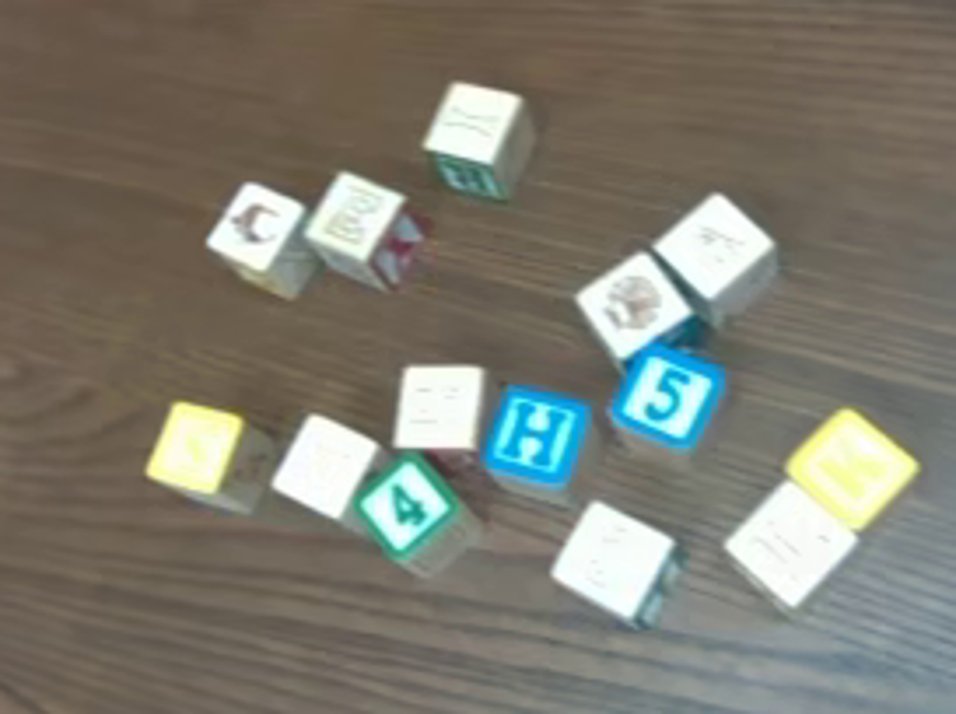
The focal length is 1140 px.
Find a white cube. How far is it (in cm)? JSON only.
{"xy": [716, 250], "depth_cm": 39.1}
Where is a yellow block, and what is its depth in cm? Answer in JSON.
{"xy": [849, 463], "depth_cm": 35.6}
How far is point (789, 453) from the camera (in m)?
0.40
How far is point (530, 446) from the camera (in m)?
0.39
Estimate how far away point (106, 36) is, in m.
0.53
